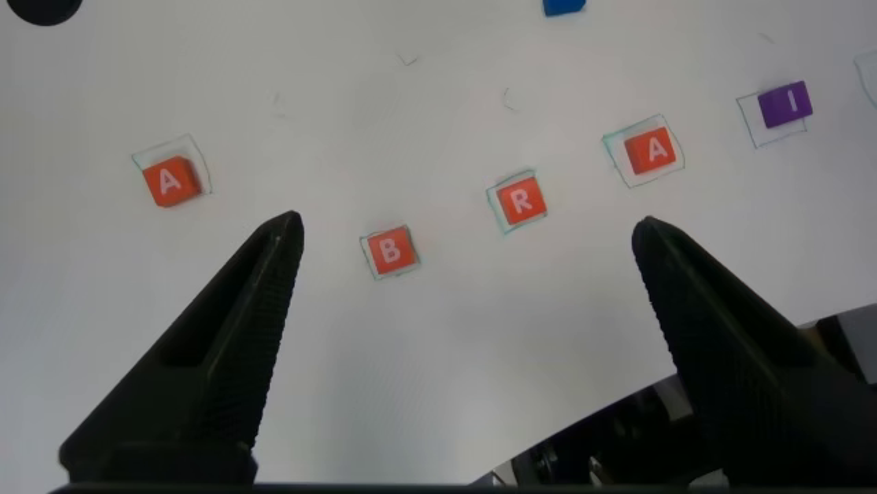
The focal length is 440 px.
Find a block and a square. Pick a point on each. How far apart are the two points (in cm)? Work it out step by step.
Block: pixel (784, 103), depth ≈ 35.9 cm
Square: pixel (388, 246), depth ≈ 34.1 cm
Difference in the image plane ≈ 34.3 cm
Depth difference = 35.9 - 34.1 = 1.8 cm
Total distance = √(difference in the image plane² + depth difference²) = √(34.3² + 1.8²) = 34.3 cm
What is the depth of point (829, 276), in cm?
37.7
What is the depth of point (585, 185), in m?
0.36
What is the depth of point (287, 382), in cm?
35.2
